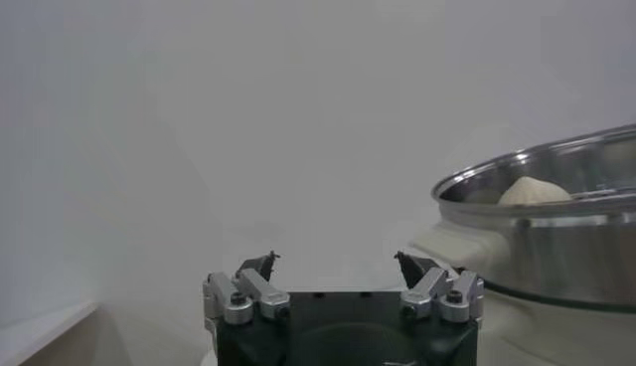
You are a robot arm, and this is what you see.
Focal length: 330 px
Looking through the camera, point column 378, row 260 is about 0.658 metres away.
The estimated distance from point column 27, row 131 to point column 378, row 260 is 0.693 metres.
Point column 178, row 30 sits 0.580 metres from the camera.
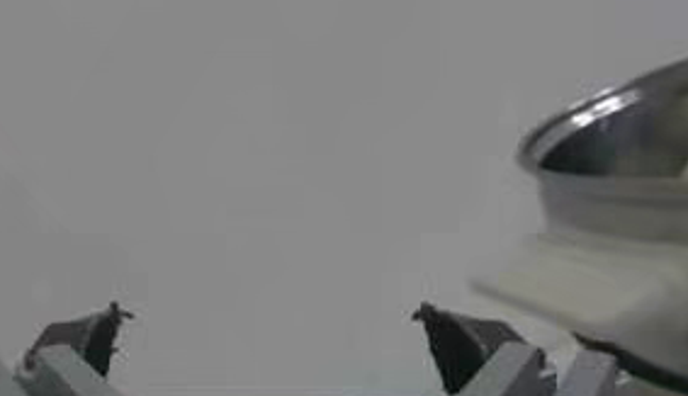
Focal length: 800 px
Looking through the camera, point column 533, row 18 is about 0.649 metres away.
The estimated distance from point column 407, row 365 to point column 650, row 314 is 0.430 metres.
Point column 108, row 253 sits 0.608 metres from the camera.
